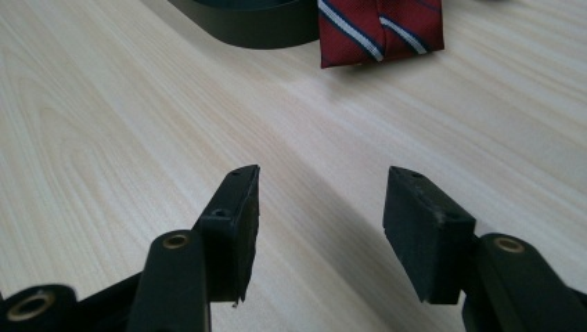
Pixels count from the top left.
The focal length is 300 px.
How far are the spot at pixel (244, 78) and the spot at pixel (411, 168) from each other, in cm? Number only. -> 10.8
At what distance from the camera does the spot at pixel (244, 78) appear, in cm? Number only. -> 18.0
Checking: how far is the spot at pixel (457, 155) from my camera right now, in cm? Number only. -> 13.9
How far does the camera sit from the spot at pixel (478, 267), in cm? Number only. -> 6.5
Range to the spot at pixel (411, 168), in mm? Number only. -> 141
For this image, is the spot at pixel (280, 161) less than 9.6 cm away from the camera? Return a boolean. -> False
